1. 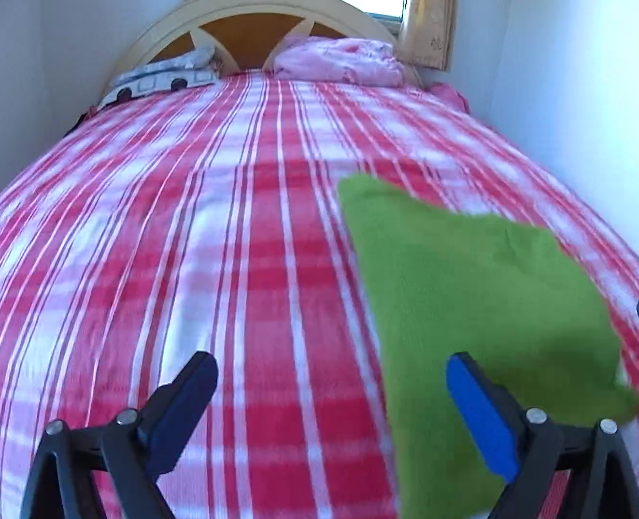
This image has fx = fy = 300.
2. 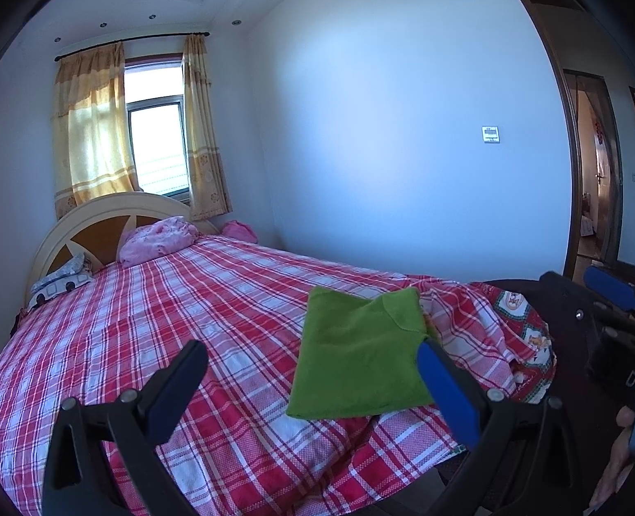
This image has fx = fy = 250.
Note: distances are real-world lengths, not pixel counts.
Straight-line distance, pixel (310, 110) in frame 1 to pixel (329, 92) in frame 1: 28.1cm.
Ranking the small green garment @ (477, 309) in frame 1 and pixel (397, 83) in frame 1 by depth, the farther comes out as pixel (397, 83) in frame 1.
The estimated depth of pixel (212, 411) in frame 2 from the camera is 29.1cm.
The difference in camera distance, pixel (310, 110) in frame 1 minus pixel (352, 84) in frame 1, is -38.7cm.
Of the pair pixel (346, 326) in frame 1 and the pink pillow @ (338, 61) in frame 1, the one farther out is the pink pillow @ (338, 61) in frame 1.
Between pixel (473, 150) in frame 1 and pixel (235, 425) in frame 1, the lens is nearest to pixel (235, 425) in frame 1.
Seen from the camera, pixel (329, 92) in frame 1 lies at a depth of 85.4cm.
